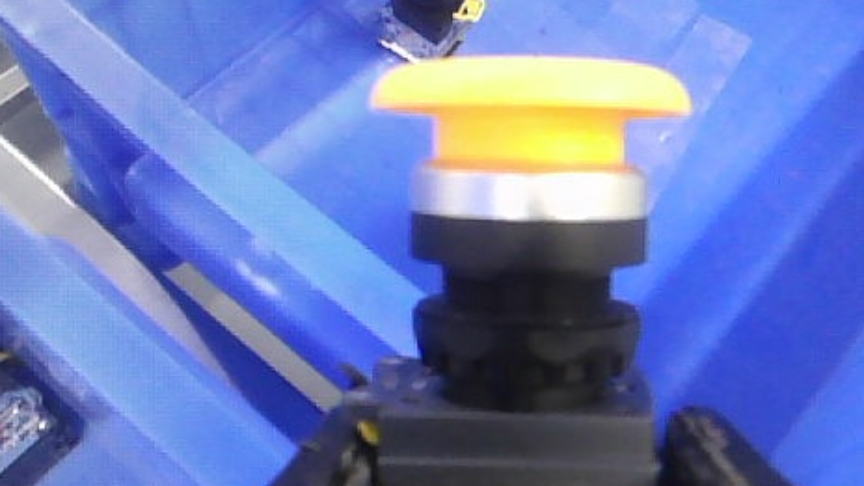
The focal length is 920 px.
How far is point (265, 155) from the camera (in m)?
0.402
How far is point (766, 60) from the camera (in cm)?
47.2
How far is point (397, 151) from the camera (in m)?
0.412
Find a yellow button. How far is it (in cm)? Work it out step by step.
Position in the image: (511, 112)
Endpoints: (427, 113), (682, 113)
Size in pixels = 682 - 427 = 255 px
Physical size ≈ 3.1 cm
Distance = focal length × physical size / size in pixels = 920 × 3.1 / 255 = 11.2 cm
